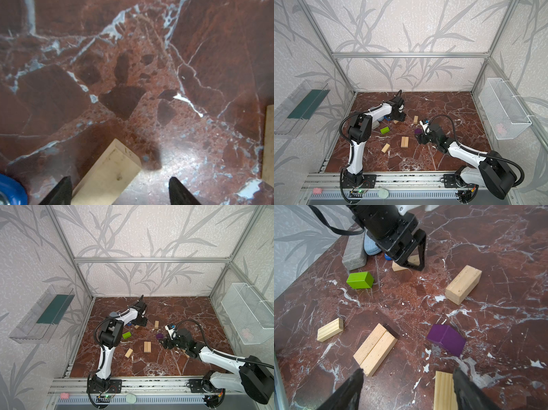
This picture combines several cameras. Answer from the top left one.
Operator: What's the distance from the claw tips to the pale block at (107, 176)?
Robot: ~1.2 cm
